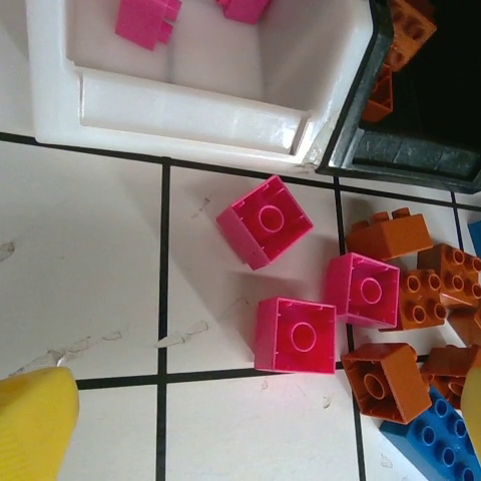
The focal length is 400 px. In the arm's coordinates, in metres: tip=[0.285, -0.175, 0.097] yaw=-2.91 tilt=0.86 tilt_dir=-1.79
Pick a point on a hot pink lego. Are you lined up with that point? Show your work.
Hot pink lego: pixel (361, 285)
Where the gripper would land if it went straight down: (173, 375)
Error right in the image ≈ 0.084 m
Error up in the image ≈ 0.043 m
Image right, in the arm's axes = (cos(yaw), sin(yaw)) = (cos(-2.91), sin(-2.91)) = (-0.973, -0.230)
Image up, in the arm's axes = (-sin(yaw), cos(yaw)) = (0.230, -0.973)
Move = error right × image right + error up × image up = 0.084 × (-0.973, -0.230) + 0.043 × (0.230, -0.973) = (-0.072, -0.061) m
Target = tip + move = (0.285, -0.175) + (-0.072, -0.061) = (0.213, -0.236) m
Distance to move = √((-0.072)² + (-0.061)²) = 0.094 m
Lined up (within 0.02 m)? 0.094 ≥ 0.02, so no
